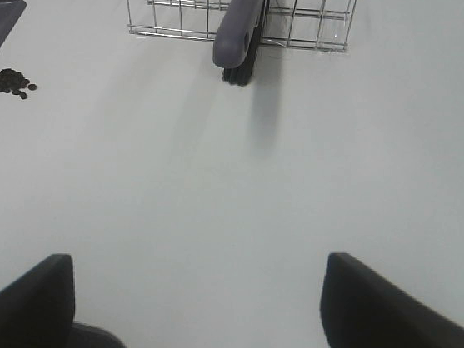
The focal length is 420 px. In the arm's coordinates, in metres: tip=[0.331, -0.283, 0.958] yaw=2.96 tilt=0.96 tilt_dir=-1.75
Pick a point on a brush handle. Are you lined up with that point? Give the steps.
Brush handle: pixel (241, 18)
Where the gripper would land, going straight down: below the picture
Offset right in the picture ~ 0.042 m
Offset up in the picture ~ 0.280 m
Picture right, in the arm's axes = (cos(yaw), sin(yaw)) = (cos(2.96), sin(2.96)) = (-0.984, 0.181)
Picture up, in the arm's axes = (-sin(yaw), cos(yaw)) = (-0.181, -0.984)
Move = offset right * picture right + offset up * picture up = 0.042 * (-0.984, 0.181) + 0.280 * (-0.181, -0.984) = (-0.092, -0.268) m
Target = tip + move = (0.331, -0.283) + (-0.092, -0.268) = (0.239, -0.551) m
Length of the move = sqrt((-0.092)**2 + (-0.268)**2) = 0.283 m
Lined up (within 0.02 m)? 0.283 >= 0.02, so no
